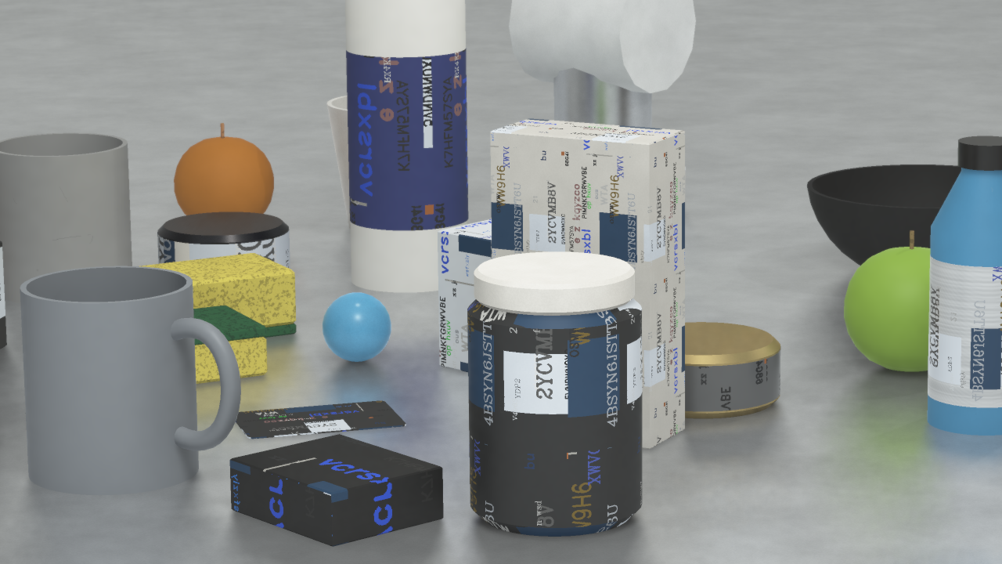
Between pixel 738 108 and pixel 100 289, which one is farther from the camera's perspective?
pixel 738 108

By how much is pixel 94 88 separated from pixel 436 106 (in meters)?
0.901

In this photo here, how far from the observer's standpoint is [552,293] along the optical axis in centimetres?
146.9

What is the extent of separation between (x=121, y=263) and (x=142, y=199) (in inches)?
12.62

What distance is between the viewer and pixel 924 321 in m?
1.760

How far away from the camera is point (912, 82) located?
9.218 ft

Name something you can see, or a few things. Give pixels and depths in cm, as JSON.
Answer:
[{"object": "mug", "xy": [117, 380], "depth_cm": 156.3}, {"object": "card", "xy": [318, 419], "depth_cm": 170.8}]

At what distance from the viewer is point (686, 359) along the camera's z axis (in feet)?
5.562

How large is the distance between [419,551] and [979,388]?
1.139 ft

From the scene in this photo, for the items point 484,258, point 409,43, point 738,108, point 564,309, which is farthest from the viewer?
point 738,108

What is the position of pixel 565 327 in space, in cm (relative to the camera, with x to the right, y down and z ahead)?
(3.0, 2.1, 147.0)

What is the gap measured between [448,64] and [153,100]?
2.683 ft

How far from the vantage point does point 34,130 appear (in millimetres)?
2620

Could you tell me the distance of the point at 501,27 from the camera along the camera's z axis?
10.453ft

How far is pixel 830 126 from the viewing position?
2593mm

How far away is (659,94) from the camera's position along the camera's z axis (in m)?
2.763

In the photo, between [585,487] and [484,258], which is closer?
[585,487]

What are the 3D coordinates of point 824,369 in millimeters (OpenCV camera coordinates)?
(184, 50, 1805)
